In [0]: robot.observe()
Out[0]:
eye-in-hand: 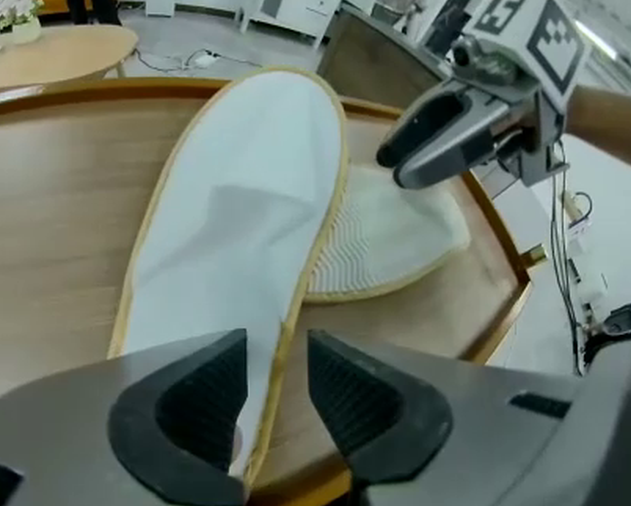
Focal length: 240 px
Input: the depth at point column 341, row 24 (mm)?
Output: approximately 456 mm
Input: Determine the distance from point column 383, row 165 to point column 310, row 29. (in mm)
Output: approximately 2945 mm
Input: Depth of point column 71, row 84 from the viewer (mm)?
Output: approximately 94 mm
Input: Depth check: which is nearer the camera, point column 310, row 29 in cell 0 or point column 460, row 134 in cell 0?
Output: point column 460, row 134 in cell 0
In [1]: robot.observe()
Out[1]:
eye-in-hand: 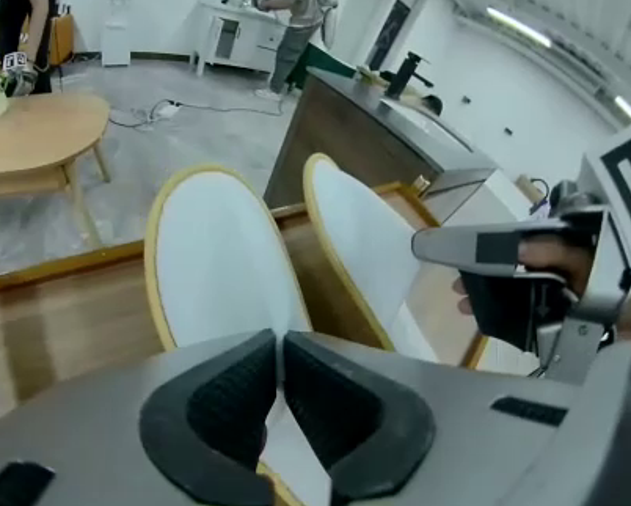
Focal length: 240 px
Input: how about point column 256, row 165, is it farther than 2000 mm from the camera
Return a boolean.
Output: false
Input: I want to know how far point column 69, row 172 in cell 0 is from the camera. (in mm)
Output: approximately 97 mm
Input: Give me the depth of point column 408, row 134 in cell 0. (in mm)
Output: approximately 194 mm
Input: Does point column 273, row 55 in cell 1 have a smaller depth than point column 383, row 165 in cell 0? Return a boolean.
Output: false
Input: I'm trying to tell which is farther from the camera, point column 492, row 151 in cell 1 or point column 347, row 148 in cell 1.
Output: point column 492, row 151 in cell 1
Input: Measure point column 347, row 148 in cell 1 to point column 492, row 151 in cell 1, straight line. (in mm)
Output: approximately 5039 mm
